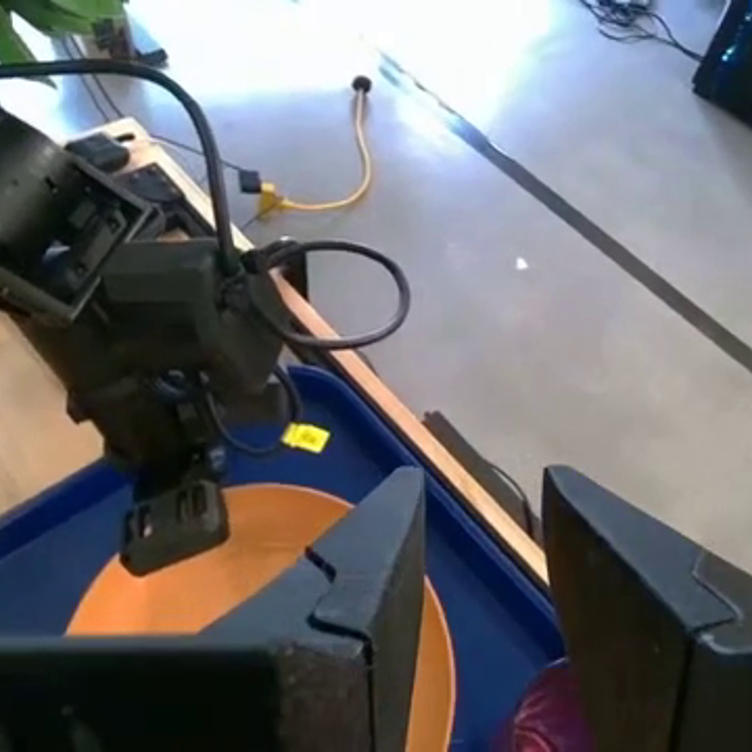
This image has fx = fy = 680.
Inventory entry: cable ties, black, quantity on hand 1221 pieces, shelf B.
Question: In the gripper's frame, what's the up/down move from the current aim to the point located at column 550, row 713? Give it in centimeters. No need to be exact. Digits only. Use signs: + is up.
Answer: -22

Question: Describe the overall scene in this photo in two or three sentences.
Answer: Two dark gripper jaws reach in from the bottom of the view, over a blue tray holding a round orange object like a plate or bowl. Another black robotic device with looping cables hangs over the tray from the left. Beyond the wooden table edge is a shiny grey floor with a dark line across it and a yellow cord lying on it.

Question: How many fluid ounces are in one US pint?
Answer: 16 fluid ounces

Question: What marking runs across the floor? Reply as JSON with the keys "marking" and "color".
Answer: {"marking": "long straight line", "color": "dark"}

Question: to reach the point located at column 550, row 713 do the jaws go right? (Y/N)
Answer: Y

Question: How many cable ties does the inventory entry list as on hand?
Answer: 1221 pieces

